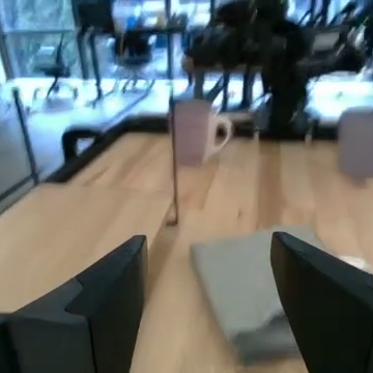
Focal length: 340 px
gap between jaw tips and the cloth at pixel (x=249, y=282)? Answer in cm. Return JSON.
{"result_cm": 24.6}

